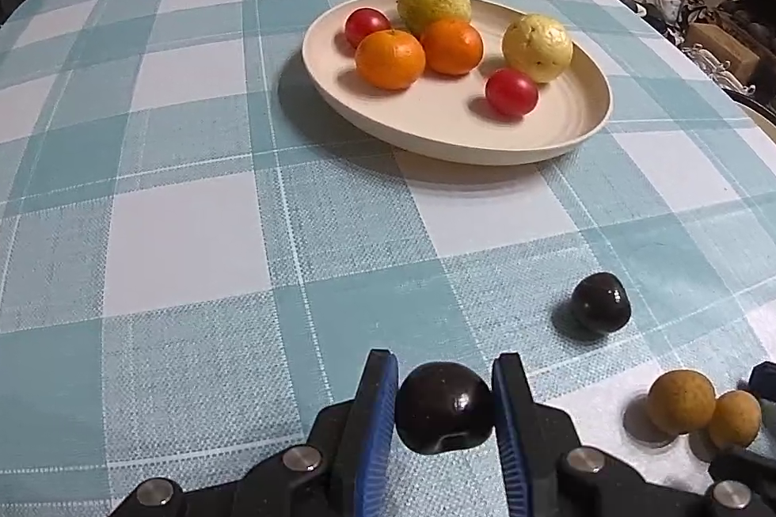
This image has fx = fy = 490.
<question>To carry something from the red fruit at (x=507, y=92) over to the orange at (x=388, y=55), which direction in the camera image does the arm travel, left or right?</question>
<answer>left</answer>
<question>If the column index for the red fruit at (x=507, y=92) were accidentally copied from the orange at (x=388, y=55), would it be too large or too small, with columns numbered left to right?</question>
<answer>too small</answer>
